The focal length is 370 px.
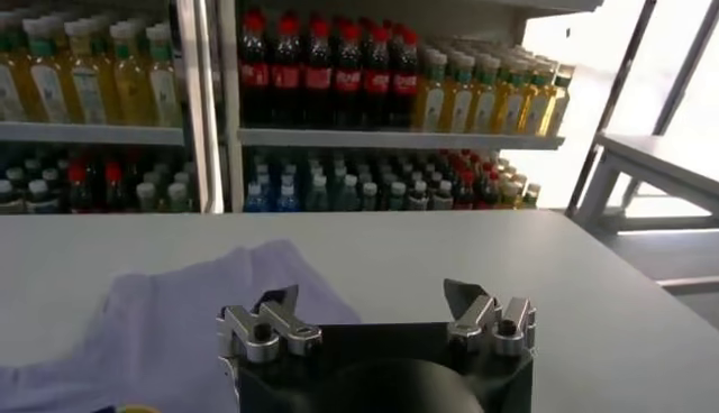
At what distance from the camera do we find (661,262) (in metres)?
1.885

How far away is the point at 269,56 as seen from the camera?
0.824 m

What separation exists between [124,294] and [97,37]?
2.432 ft

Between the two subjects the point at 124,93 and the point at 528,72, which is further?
the point at 528,72

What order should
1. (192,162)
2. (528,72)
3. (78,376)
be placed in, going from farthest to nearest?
(528,72), (192,162), (78,376)

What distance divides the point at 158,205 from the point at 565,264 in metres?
0.892

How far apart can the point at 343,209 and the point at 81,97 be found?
2.056 ft

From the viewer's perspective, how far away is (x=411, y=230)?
1.291ft

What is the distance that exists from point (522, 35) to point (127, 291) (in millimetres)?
1359

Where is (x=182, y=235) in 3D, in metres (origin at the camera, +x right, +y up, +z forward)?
(-0.168, -0.022, 0.345)

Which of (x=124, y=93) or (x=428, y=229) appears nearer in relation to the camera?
(x=428, y=229)

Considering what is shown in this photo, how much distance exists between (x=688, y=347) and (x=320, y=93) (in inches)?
30.79

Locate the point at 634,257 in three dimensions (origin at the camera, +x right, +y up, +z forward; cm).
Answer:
(138.7, -23.9, 189.3)

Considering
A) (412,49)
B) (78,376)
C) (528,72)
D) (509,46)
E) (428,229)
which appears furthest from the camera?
(509,46)

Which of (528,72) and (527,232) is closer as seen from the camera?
(527,232)

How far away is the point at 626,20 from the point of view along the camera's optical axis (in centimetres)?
142.4

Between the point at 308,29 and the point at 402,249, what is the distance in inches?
26.65

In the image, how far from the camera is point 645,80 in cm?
175.6

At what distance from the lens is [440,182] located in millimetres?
1045

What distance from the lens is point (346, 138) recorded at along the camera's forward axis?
90.1 cm

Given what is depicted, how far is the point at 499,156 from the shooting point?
1.336 meters

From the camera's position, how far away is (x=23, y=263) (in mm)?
291

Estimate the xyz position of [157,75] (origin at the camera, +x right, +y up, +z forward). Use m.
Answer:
(-0.434, 0.285, 0.779)
